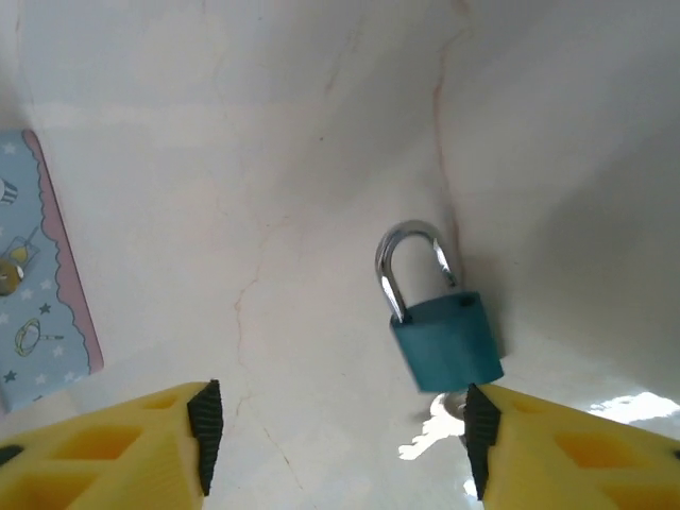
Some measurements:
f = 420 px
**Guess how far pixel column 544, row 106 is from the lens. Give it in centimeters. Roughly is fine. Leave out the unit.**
9

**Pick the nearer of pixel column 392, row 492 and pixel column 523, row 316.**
pixel column 523, row 316

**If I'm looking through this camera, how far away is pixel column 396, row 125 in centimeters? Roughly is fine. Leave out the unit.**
12

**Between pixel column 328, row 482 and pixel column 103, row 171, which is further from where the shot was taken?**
pixel column 103, row 171

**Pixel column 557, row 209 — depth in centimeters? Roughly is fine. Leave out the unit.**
10

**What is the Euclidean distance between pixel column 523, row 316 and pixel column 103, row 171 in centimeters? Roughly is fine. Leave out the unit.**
21

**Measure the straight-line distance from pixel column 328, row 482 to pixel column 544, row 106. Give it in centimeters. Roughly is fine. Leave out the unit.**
16

